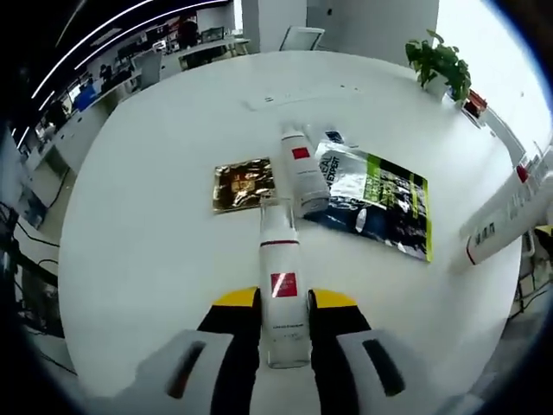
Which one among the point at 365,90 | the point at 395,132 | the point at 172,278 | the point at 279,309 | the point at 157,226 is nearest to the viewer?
the point at 279,309

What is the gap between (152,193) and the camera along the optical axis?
0.188 meters

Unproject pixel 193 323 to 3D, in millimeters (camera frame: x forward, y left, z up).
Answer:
(115, 71, -96)

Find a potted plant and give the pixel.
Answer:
(441, 67)

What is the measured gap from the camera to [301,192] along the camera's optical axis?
157mm

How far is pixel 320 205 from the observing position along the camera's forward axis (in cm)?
16.1

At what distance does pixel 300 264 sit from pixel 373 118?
30.4cm

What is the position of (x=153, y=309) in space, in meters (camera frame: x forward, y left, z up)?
(0.117, 0.117, -0.094)

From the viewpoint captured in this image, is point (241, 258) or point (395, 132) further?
point (395, 132)

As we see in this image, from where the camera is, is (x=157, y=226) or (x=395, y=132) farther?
(x=395, y=132)

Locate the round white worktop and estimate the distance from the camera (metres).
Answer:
(155, 190), 0.190 metres

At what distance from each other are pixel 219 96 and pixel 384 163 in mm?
345

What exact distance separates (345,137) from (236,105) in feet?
0.672

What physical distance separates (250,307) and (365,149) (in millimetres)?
234

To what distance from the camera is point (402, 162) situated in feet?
0.701

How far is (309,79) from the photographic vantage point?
37.5cm

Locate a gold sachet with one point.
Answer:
(245, 183)

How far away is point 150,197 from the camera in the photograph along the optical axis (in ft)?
0.604

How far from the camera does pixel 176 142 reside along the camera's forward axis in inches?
9.50

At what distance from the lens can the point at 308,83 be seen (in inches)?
14.13

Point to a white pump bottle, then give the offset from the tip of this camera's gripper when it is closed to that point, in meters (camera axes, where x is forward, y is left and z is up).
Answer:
[282, 290], offset (-0.025, -0.004, 0.002)
